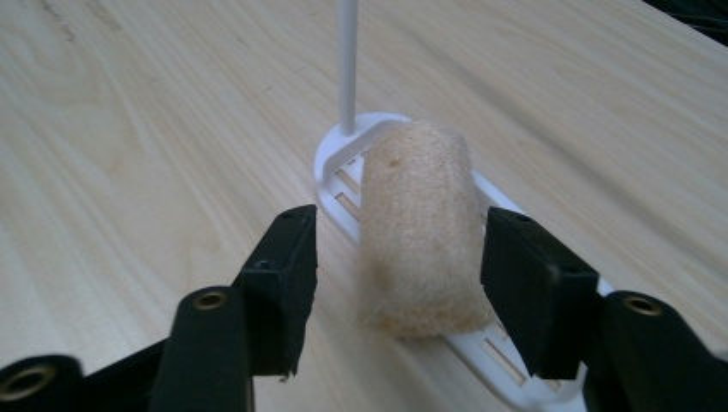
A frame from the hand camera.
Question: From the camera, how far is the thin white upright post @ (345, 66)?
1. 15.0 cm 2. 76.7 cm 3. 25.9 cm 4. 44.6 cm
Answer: 1

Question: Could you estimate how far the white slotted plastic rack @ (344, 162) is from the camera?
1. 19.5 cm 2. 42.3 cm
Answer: 1

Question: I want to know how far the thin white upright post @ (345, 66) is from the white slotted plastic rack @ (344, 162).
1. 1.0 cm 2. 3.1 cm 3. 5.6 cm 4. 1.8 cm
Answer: 3

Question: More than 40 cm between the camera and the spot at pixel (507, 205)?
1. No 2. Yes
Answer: 1

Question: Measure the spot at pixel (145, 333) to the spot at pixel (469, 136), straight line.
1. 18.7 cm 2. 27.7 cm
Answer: 1

